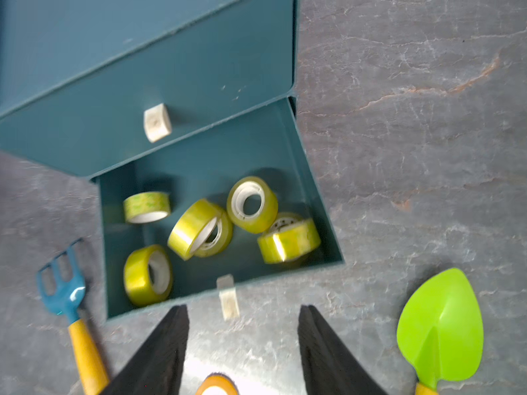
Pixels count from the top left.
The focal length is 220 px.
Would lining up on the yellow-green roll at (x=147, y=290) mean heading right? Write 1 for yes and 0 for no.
0
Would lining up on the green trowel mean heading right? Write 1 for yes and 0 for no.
1
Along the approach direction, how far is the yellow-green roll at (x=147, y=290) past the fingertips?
74 millimeters
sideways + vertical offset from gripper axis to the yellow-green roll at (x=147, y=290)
left by 81 millimeters, down by 68 millimeters
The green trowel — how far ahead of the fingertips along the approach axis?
83 millimeters
